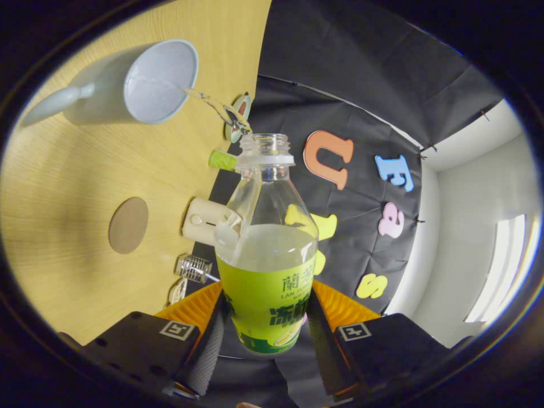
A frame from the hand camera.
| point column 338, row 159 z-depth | 86.6 cm |
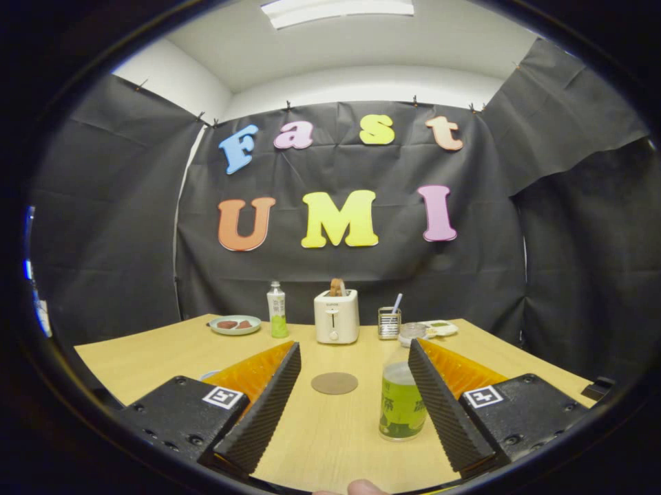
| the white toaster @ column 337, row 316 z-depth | 60.7 cm |
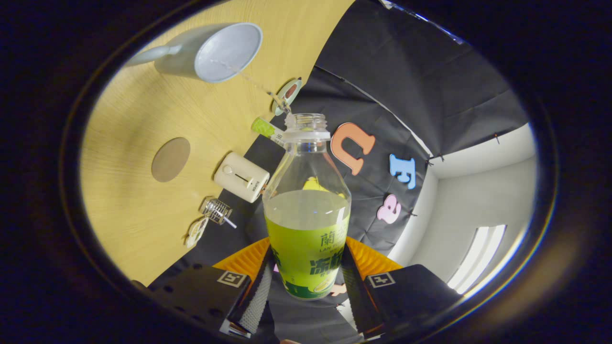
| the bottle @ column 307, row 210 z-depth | 8.9 cm |
